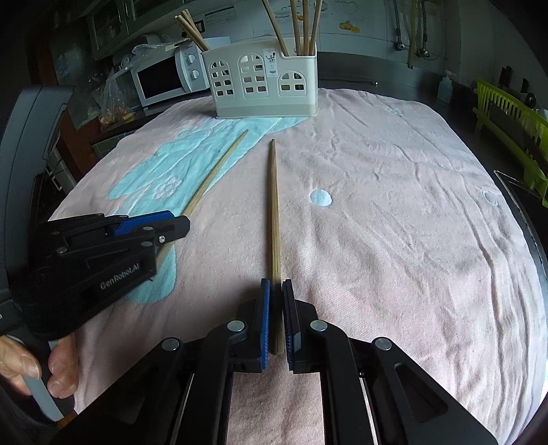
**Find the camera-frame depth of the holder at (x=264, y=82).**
~278 mm

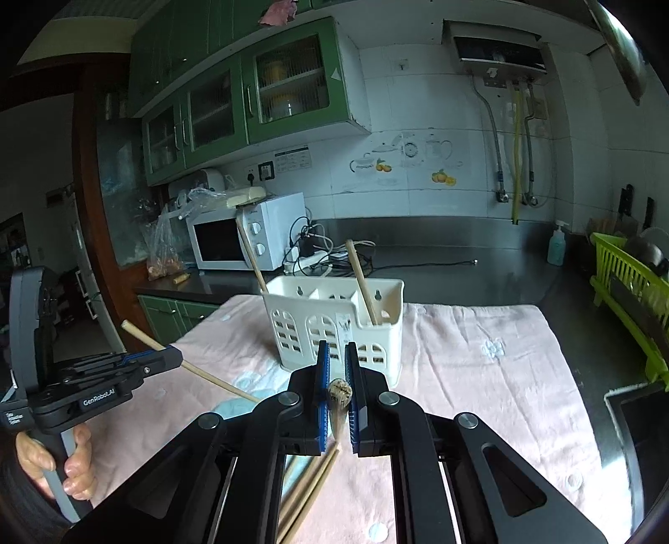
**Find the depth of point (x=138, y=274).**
~1068 mm

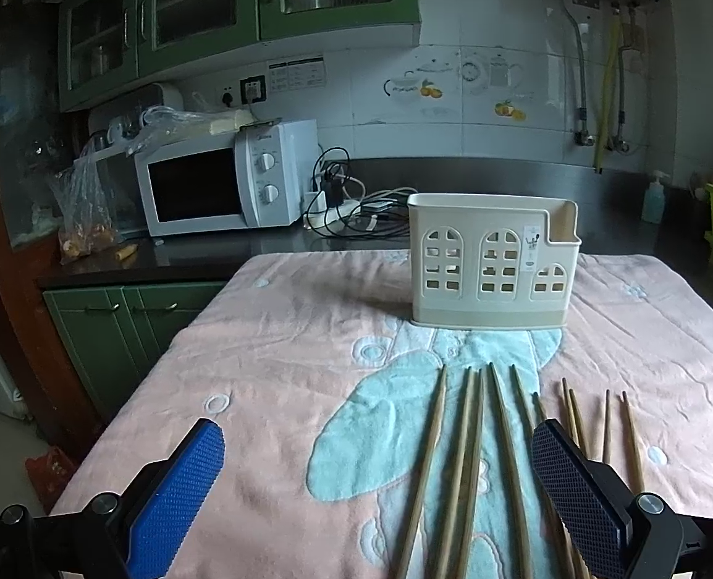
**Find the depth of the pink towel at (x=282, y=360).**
~398 mm

